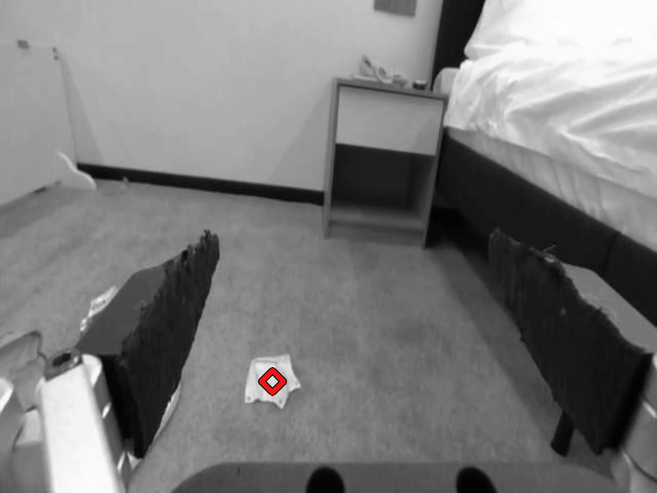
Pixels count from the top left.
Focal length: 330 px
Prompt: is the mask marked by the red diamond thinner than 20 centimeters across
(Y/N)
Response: Y

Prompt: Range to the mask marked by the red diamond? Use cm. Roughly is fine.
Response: The camera depth at the mask marked by the red diamond is 68 centimeters.

